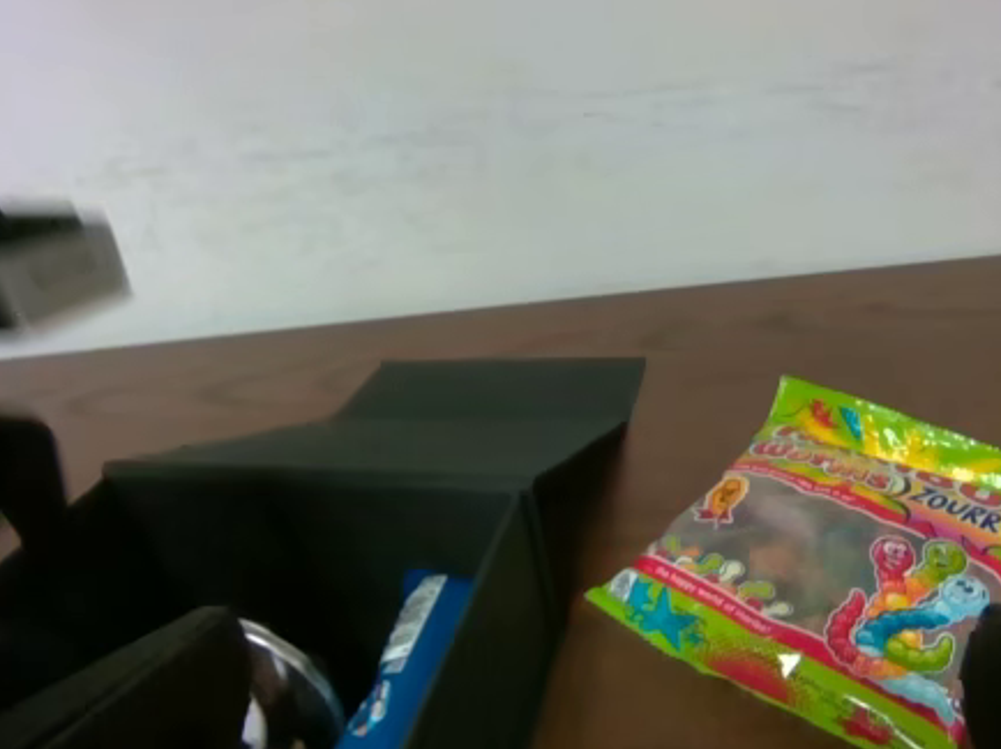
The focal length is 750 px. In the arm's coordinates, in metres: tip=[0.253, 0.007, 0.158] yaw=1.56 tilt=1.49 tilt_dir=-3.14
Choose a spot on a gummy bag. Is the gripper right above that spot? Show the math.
Gummy bag: at (815, 586)
Going straight down, the gripper lands: below the picture
Gap right in the picture ≈ 0.061 m
Gap up in the picture ≈ 0.149 m
Picture right, in the arm's axes = (cos(yaw), sin(yaw)) = (cos(1.56), sin(1.56)) = (0.011, 1.000)
Picture up, in the arm's axes = (-sin(yaw), cos(yaw)) = (-1.000, 0.011)
Move = gap right × picture right + gap up × picture up = 0.061 × (0.011, 1.000) + 0.149 × (-1.000, 0.011) = (-0.148, 0.063) m
Goal = tip + move = (0.253, 0.007) + (-0.148, 0.063) = (0.105, 0.070) m
Distance to move = √((-0.148)² + 0.063²) = 0.161 m
Lined up (within 0.02 m)? 0.161 ≥ 0.02, so no
